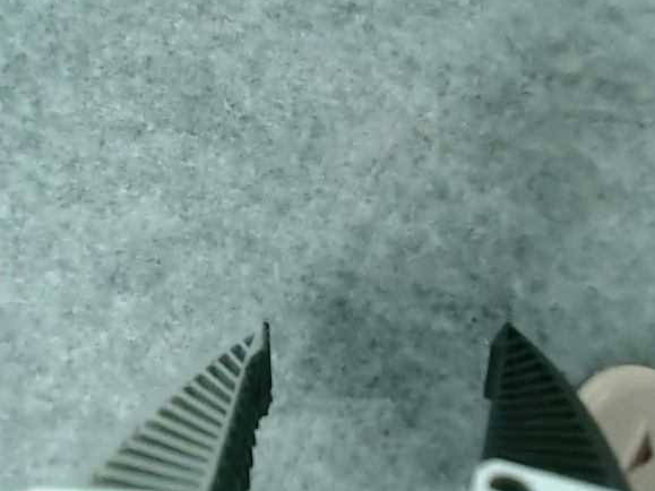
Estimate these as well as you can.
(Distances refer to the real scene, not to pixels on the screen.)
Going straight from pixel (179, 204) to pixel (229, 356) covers 4.0 cm.
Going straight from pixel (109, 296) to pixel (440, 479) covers 9.1 cm.
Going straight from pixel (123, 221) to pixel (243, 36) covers 5.3 cm.
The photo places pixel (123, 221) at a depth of 12.3 cm.
